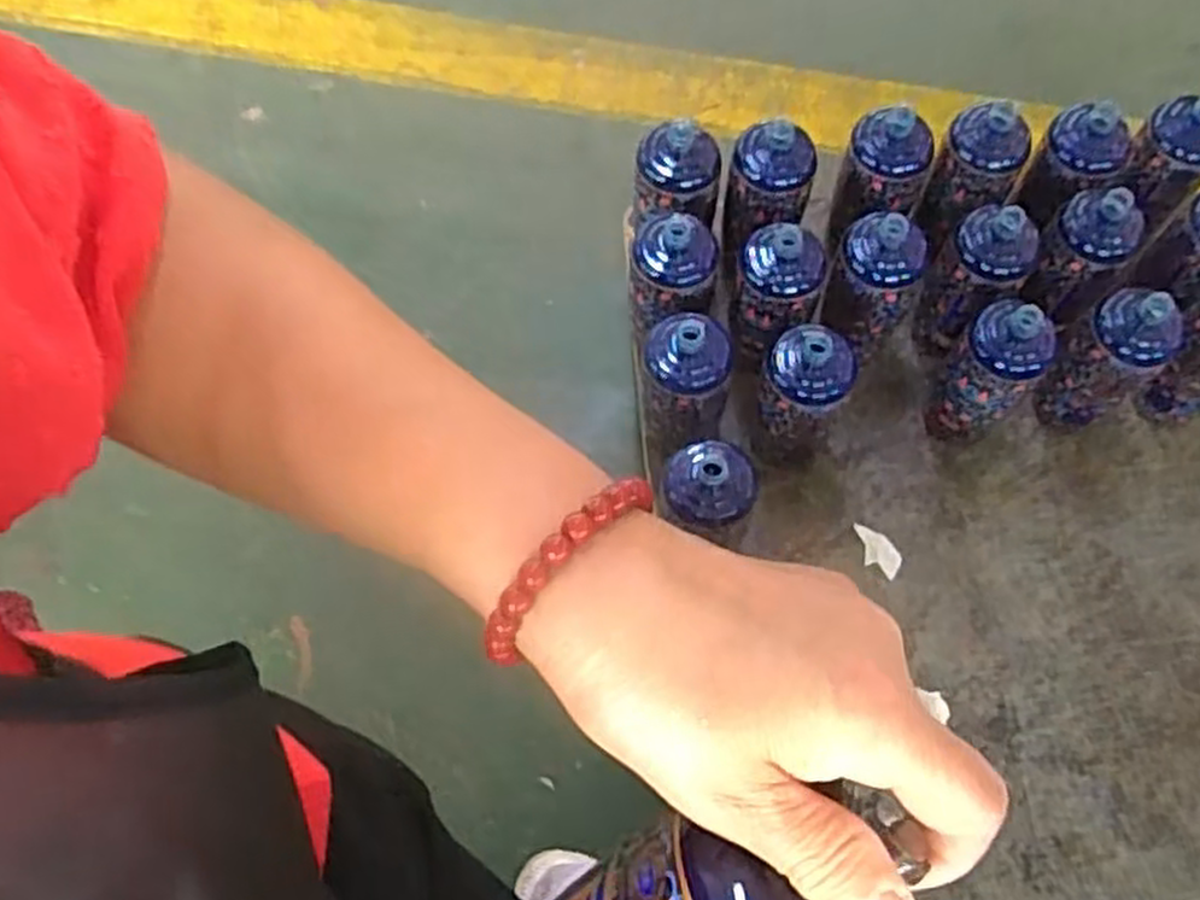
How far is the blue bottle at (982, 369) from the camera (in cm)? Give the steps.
Opposite edges: (1042, 310), (935, 436)
Physical size ≈ 15.9 cm
Size in pixels = √((1042 − 935)² + (436 − 310)²) = 165 px
Focal length ≈ 930 px
Depth = focal length × physical size ÷ size in pixels = 930 × 15.9 ÷ 165 = 89.6 cm
